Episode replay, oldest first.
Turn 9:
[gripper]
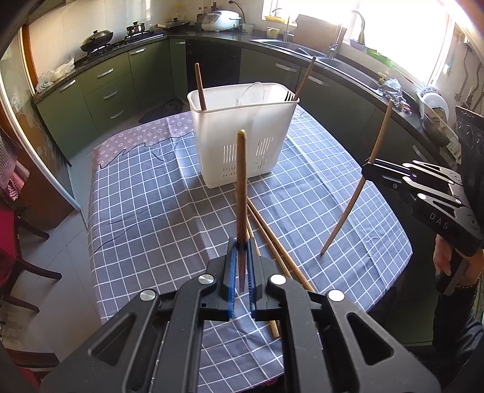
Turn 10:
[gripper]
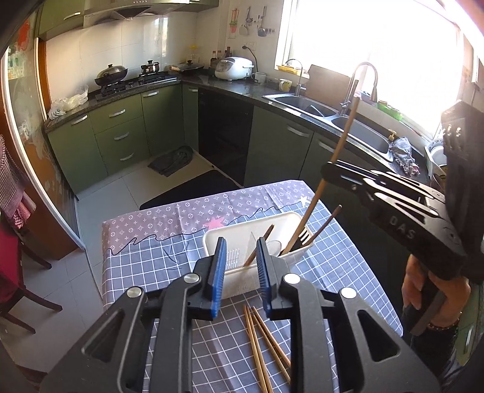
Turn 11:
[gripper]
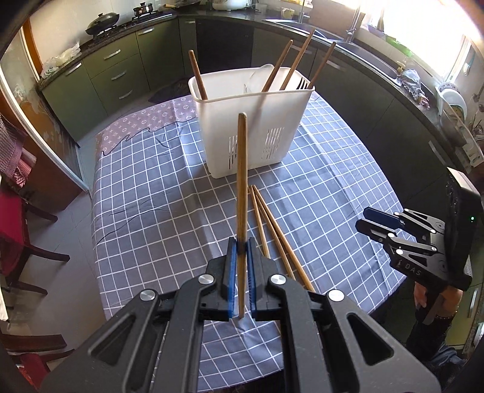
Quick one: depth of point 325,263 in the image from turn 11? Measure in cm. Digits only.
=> 25
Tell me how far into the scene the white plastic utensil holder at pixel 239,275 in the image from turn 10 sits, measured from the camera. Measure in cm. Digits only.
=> 22
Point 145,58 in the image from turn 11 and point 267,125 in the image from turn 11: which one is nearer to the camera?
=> point 267,125 in the image from turn 11
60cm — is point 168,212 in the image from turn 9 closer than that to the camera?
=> yes
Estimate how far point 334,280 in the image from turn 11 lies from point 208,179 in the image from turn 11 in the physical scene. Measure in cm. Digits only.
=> 26
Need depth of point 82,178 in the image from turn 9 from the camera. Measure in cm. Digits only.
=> 114
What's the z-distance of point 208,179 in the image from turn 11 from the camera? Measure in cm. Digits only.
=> 30
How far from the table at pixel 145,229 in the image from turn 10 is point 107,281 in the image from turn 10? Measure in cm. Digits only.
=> 16
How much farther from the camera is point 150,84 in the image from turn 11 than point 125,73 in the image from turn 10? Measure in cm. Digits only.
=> 27
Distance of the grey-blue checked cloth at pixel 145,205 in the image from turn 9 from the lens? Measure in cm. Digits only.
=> 29
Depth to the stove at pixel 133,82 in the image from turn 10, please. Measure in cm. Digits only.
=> 129
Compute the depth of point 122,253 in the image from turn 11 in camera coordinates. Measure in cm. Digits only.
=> 24
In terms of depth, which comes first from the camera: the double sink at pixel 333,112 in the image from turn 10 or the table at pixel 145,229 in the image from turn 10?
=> table
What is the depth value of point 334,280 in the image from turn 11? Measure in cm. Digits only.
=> 24
